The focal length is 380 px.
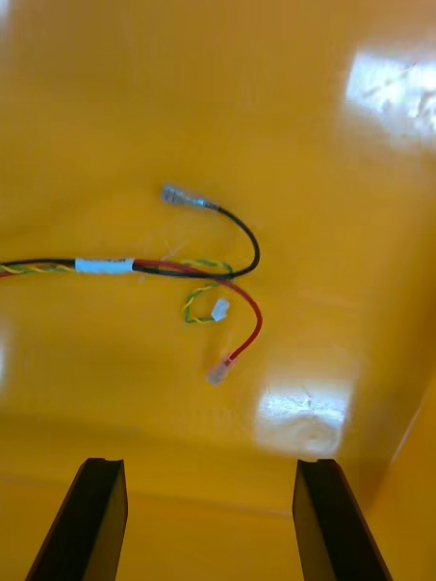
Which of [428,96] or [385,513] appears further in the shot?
[385,513]

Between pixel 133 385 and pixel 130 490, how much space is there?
70 mm

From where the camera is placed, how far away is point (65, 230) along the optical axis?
0.153 m

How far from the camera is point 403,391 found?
0.628 feet

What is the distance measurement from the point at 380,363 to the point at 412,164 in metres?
0.092

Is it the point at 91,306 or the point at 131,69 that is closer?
the point at 131,69

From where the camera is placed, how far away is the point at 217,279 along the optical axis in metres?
0.163

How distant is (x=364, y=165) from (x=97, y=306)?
12.5cm

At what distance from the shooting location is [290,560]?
0.650 ft

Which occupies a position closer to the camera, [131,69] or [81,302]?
[131,69]

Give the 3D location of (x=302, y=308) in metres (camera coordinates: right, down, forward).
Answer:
(0.038, 0.008, 0.171)

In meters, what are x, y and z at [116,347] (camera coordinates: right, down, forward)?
(-0.047, 0.026, 0.174)

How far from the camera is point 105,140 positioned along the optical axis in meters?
0.141

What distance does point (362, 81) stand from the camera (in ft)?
0.449

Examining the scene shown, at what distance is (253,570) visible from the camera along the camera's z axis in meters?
0.191

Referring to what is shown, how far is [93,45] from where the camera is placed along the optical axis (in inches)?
5.07

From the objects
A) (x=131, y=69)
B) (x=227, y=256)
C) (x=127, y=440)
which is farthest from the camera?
(x=127, y=440)

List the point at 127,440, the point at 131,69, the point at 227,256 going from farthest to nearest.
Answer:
the point at 127,440
the point at 227,256
the point at 131,69

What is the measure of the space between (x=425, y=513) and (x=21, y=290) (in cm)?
21.6

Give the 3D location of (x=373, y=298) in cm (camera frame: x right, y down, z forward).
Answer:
(7.0, 0.4, 17.1)

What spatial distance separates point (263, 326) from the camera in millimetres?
174

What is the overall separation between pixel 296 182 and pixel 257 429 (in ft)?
0.406

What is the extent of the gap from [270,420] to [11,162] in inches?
6.51
